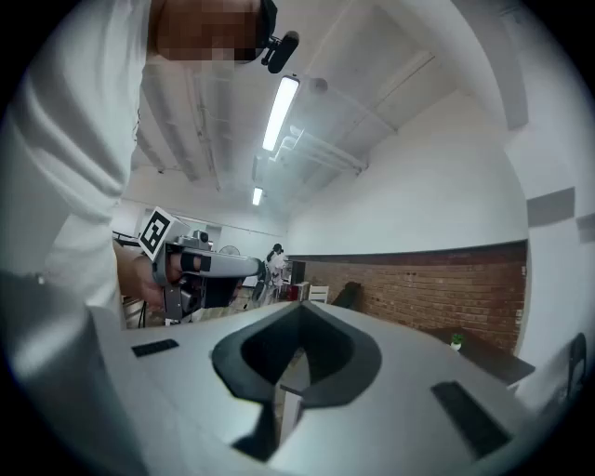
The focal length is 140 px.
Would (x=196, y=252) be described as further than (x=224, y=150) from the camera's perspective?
No

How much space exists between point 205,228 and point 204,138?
335.1 centimetres

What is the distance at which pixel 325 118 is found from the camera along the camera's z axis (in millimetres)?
1763

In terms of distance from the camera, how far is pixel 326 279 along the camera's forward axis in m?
2.705

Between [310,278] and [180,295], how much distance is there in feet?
10.974

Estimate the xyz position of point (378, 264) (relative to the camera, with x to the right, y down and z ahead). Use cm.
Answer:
(102.0, 40.4, 166.4)

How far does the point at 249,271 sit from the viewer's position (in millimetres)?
171

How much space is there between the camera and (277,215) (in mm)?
5505

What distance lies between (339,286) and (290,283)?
36.03 inches

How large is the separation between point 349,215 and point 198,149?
4.142 metres

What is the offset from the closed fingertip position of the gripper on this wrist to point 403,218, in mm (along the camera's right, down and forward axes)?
(1127, -213, 1221)

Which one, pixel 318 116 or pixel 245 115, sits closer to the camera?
pixel 318 116

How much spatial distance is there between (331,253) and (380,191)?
4.481 ft

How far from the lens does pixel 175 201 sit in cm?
428.9

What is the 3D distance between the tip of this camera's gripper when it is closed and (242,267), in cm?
9.0

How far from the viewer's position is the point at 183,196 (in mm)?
4439

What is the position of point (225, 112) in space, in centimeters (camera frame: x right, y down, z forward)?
(-136.5, -219.4, 188.5)

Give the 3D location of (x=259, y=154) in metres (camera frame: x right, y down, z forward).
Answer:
(-0.699, -1.355, 2.169)

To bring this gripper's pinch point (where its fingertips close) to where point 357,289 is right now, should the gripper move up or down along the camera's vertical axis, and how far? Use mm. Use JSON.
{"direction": "down", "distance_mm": 713}

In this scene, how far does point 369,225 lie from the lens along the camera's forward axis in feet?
5.878

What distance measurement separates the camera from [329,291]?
2523 mm

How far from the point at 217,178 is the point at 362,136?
14.286 ft

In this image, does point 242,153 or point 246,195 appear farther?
point 246,195

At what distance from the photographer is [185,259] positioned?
149mm

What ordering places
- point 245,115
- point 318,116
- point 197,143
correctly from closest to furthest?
point 318,116 → point 245,115 → point 197,143

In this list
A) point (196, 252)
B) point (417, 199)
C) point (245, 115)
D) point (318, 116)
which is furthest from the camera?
point (245, 115)

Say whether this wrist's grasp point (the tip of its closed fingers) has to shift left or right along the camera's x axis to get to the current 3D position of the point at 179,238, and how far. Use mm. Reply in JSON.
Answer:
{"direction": "left", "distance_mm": 159}
